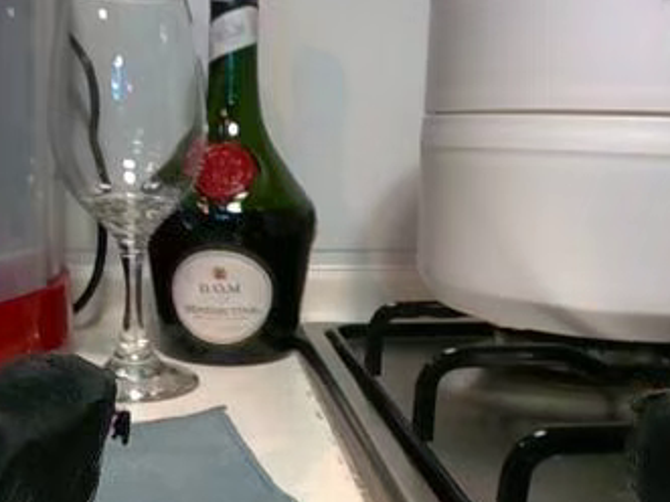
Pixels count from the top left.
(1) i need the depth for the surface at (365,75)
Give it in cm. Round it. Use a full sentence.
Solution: The distance from the camera to the surface at (365,75) is 56 cm.
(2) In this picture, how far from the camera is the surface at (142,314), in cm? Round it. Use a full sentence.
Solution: The surface at (142,314) appears at a camera distance of 43 cm.
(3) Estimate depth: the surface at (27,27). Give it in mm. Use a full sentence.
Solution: The z-distance from the camera to the surface at (27,27) is 366 mm.
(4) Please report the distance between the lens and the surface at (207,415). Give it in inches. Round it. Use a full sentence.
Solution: The z-distance from the camera to the surface at (207,415) is 14 in.
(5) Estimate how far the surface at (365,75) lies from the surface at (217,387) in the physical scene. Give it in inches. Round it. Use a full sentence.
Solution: The direct distance between the surface at (217,387) and the surface at (365,75) works out to 10 in.
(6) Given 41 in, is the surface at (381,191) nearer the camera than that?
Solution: yes
